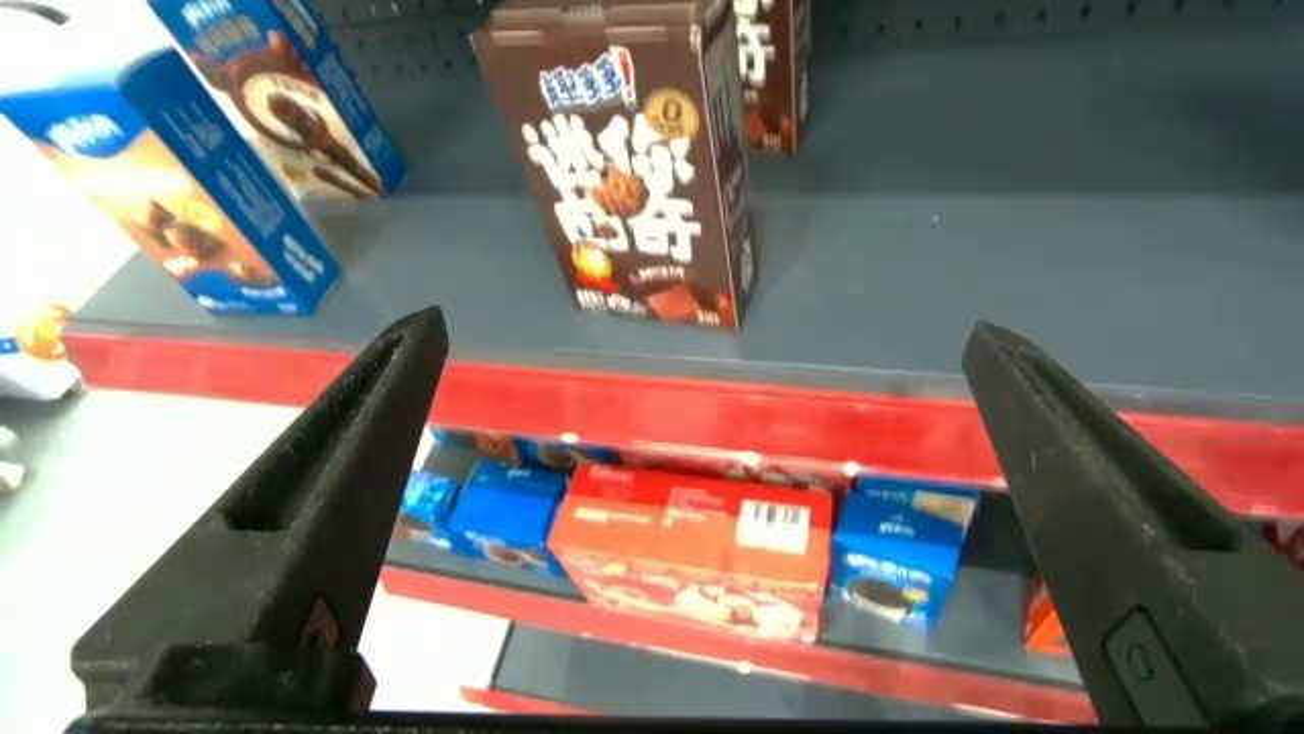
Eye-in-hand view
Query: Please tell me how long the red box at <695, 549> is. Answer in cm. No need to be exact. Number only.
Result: 24
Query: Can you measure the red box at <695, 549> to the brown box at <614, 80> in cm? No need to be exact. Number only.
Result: 40
